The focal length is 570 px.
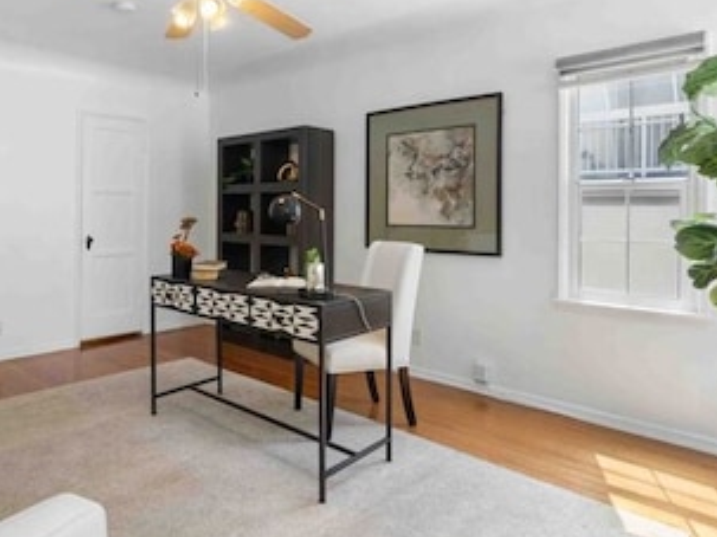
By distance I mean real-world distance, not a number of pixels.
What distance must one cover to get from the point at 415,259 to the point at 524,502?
1165 millimetres

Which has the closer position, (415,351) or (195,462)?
(195,462)

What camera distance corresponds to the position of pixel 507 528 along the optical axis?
7.65 feet

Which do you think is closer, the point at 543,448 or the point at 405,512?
the point at 405,512

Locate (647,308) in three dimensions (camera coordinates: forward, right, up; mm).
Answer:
(3280, 1465, -184)

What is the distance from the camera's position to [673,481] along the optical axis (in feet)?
9.24

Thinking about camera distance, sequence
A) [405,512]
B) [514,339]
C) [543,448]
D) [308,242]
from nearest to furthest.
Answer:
[405,512] < [543,448] < [514,339] < [308,242]

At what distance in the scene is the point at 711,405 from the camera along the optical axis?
313 centimetres

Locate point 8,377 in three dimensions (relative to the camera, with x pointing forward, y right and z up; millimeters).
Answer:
(3775, -2472, -756)

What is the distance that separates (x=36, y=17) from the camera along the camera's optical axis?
10.7ft

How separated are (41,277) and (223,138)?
6.46ft

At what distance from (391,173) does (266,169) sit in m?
1.21

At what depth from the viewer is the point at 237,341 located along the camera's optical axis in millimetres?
4842

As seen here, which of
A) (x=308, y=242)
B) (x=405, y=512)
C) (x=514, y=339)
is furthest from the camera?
(x=308, y=242)

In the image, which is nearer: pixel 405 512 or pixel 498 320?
pixel 405 512

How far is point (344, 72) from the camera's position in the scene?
436 cm

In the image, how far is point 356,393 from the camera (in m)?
3.66

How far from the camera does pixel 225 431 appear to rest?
118 inches

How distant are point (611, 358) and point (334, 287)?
5.24 feet

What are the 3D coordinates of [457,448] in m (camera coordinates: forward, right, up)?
(3.02, 0.45, -0.87)

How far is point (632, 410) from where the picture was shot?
3.35 m

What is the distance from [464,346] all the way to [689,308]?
1265mm

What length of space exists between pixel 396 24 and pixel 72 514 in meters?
3.45
